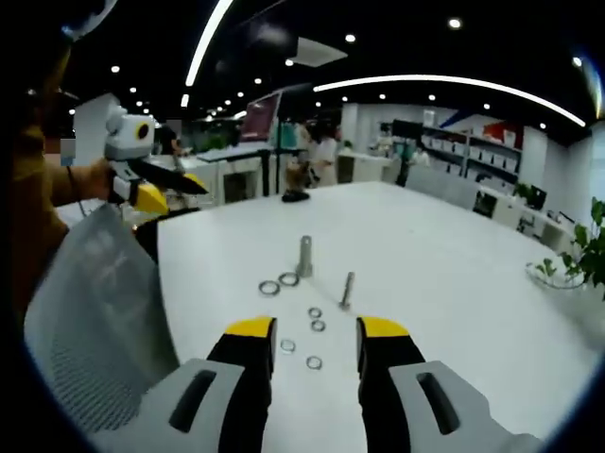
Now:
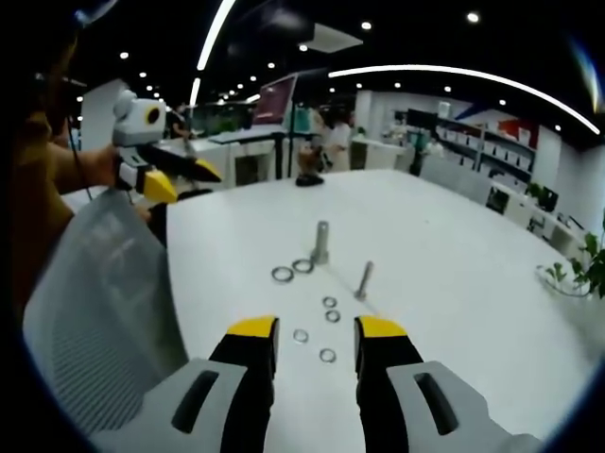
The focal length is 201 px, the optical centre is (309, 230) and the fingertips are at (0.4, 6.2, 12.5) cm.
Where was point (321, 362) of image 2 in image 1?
[308, 369]
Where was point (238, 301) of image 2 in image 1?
[227, 315]
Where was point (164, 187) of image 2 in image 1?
[156, 199]
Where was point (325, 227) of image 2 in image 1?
[308, 242]
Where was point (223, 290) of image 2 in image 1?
[213, 304]
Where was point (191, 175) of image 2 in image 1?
[181, 188]
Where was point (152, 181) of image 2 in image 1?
[145, 194]
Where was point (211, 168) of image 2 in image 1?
[200, 183]
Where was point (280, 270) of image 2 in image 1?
[267, 284]
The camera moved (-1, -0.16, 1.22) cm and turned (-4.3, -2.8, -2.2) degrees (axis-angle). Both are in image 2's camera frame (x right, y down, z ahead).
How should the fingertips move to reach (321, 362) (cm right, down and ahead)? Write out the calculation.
Match in image 1: (308, 369)
Lens distortion: too large to triangulate
Depth ≈ 17.4 cm
Right of the camera ≈ 1.2 cm
Down from the camera ≈ 13.6 cm
From the fingertips = (right, down, depth) − fingertips = (1.2, 13.6, 17.4) − (0.4, 6.2, 12.5) = (0.8, 7.4, 4.9) cm
Is that point where the fingertips would close? no
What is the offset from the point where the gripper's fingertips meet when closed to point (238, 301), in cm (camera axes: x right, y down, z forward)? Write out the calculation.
Match in image 1: (227, 315)
Lens distortion: too large to triangulate
Depth ≈ 24.0 cm
Right of the camera ≈ -9.3 cm
Down from the camera ≈ 9.3 cm
From the fingertips = (right, down, depth) − fingertips = (-9.3, 9.3, 24.0) − (0.4, 6.2, 12.5) = (-9.7, 3.1, 11.5) cm
Is that point where the fingertips would close? no
